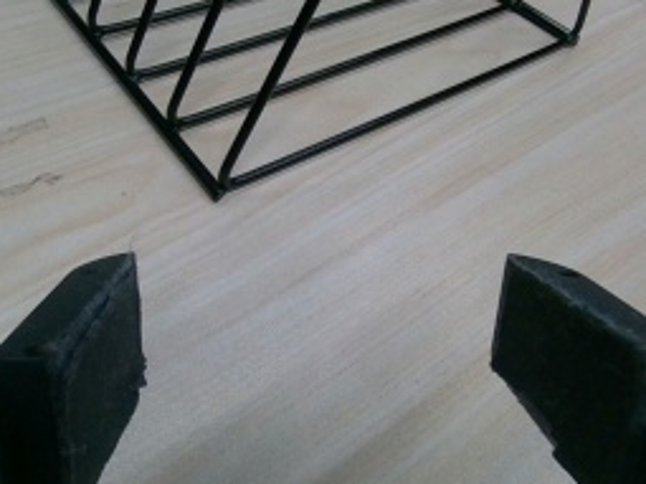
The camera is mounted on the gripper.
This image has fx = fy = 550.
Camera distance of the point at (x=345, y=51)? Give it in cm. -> 23.6 centimetres.
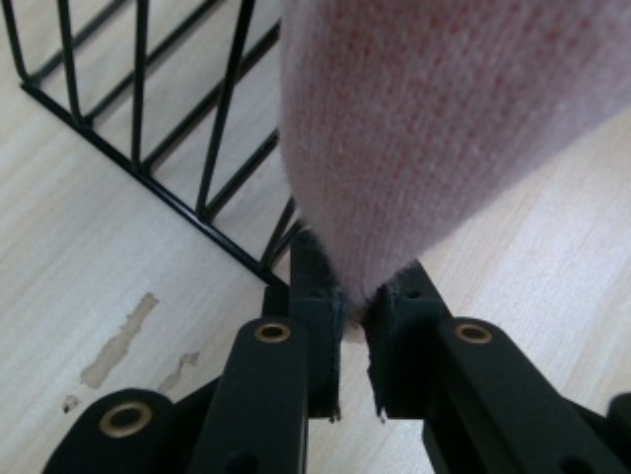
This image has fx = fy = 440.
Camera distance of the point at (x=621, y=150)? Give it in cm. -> 19.2 centimetres.
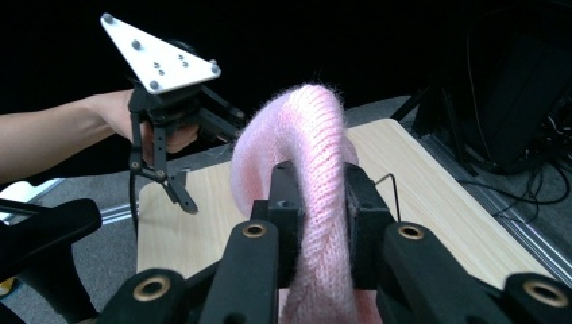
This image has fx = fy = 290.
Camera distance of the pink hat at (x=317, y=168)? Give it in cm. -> 8.4 centimetres.
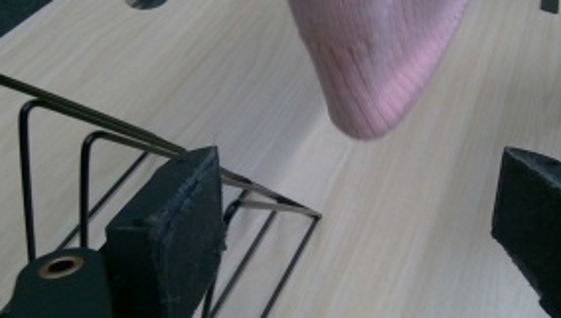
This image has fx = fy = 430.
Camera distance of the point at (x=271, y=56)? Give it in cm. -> 44.8 centimetres.
